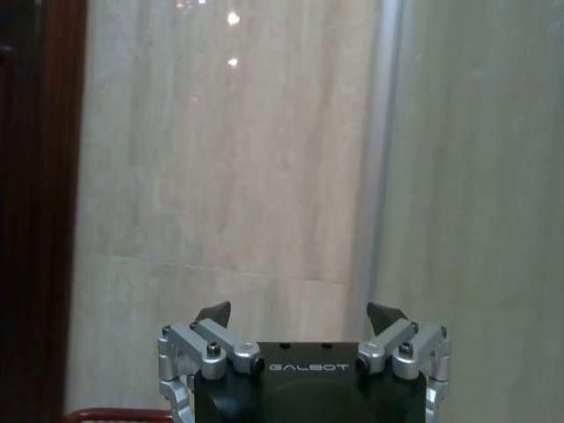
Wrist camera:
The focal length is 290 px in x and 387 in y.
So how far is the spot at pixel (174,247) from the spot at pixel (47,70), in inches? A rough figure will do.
Somewhere around 12 inches.
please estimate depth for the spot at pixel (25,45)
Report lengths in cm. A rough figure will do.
I'd say 49 centimetres.
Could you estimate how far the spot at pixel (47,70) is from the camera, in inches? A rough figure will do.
About 18 inches from the camera.
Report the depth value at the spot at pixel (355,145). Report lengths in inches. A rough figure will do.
Estimated at 21 inches.
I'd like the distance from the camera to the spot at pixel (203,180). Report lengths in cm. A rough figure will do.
About 51 centimetres.
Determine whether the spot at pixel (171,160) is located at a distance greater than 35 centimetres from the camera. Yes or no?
yes
